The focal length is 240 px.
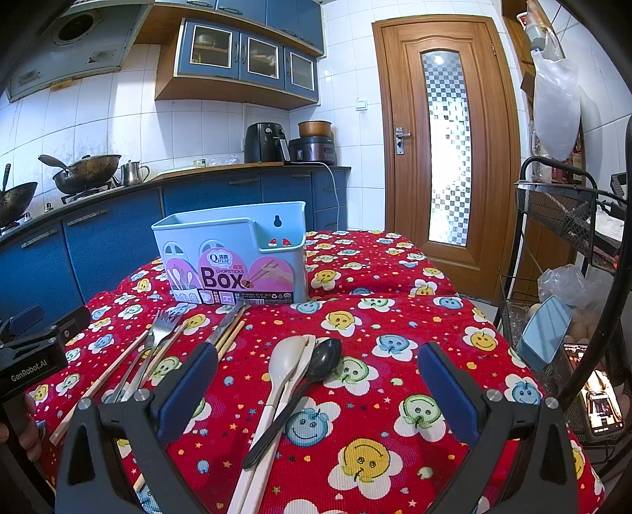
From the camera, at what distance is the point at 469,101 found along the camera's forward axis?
36.49 inches

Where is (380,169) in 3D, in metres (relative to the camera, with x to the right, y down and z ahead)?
(0.422, -0.689, 1.450)

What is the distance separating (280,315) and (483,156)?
57.24 inches

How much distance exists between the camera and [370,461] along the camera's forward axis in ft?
0.330

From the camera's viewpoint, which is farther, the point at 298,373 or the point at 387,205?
the point at 387,205

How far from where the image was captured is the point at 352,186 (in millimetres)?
1612

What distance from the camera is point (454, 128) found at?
1069 millimetres

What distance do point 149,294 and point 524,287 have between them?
58.88 inches

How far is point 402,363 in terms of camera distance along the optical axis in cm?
17.2

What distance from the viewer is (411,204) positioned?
1.413m

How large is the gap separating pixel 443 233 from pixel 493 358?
4.628ft

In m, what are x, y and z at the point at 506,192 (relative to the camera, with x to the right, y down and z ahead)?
(1.083, -0.471, 1.012)

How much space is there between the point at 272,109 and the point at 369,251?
168.3cm

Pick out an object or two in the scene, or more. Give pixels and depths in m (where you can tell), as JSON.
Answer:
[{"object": "black wire rack", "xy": [565, 221]}, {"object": "white spoon", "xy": [286, 359], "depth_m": 0.176}, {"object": "wooden door", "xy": [446, 138], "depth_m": 1.127}]

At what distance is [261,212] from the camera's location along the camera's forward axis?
0.293 m

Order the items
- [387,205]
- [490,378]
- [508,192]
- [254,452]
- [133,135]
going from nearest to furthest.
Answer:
[254,452]
[490,378]
[133,135]
[508,192]
[387,205]

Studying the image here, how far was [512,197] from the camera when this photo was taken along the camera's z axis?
99.5 cm

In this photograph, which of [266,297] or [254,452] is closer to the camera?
[254,452]
